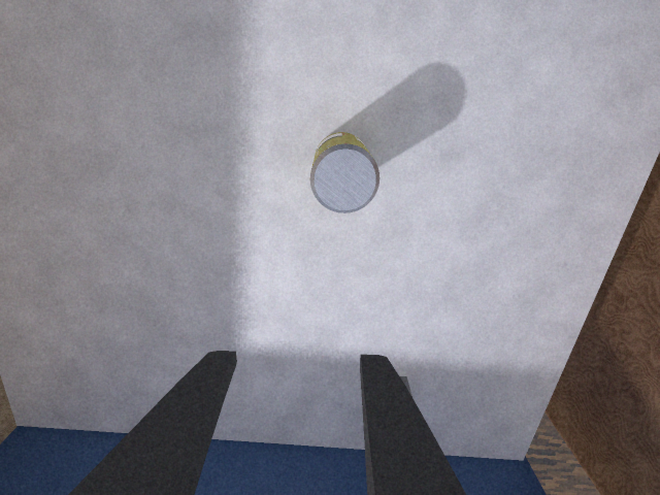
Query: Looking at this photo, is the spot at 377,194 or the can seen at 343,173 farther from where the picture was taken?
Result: The spot at 377,194 lies farther out.
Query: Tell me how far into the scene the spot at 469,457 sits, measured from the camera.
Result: I'd estimate 0.663 m.
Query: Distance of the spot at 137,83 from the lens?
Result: It's about 0.418 m away.
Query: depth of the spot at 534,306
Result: Looks like 0.536 m.
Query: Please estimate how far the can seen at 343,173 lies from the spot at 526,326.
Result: Roughly 0.402 m.
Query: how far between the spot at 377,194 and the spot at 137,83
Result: Looks like 0.313 m.
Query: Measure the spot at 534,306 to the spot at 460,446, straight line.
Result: Roughly 0.298 m in a straight line.
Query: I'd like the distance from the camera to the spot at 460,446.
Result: Approximately 0.648 m.
